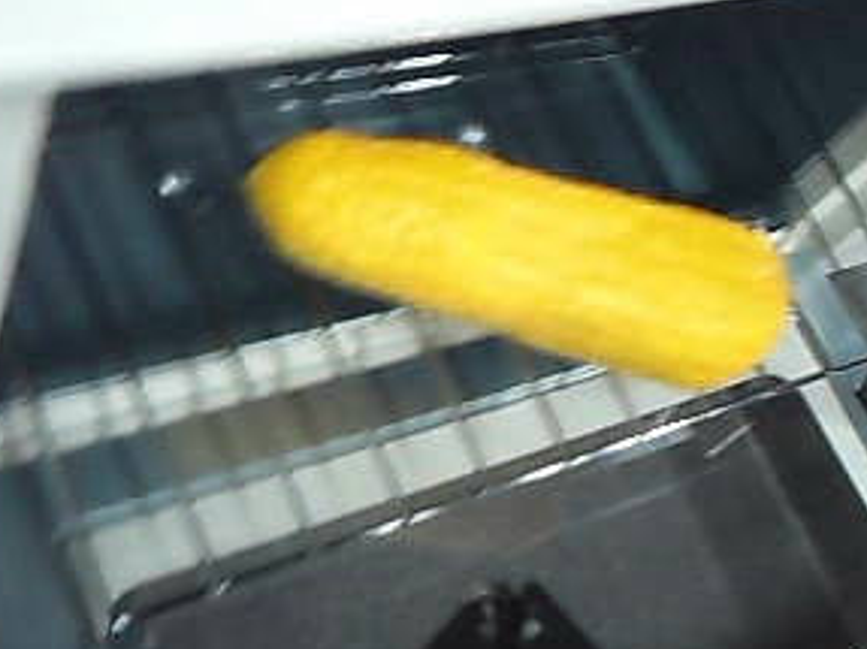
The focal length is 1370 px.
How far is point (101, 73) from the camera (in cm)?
17.9
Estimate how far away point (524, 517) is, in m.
0.413
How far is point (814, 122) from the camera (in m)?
0.414
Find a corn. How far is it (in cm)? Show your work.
Location: (518, 261)
Edge pixels: (244, 181), (788, 325)
Size in pixels = √((788 - 244)² + (325 - 181)²) = 563 px
Real size ≈ 12.7 cm
Distance = focal length × real size / size in pixels = 1370 × 12.7 / 563 = 30.9 cm
